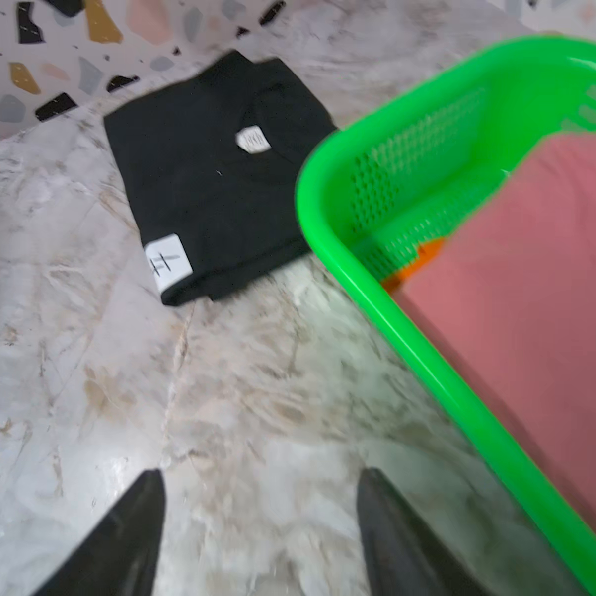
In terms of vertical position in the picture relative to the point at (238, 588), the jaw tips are further up.
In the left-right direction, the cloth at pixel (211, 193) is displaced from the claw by 6 centimetres left.
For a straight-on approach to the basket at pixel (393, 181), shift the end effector 11 centimetres right and 4 centimetres up.
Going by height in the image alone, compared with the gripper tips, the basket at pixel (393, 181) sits higher.
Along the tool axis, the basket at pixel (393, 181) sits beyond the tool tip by 23 centimetres.
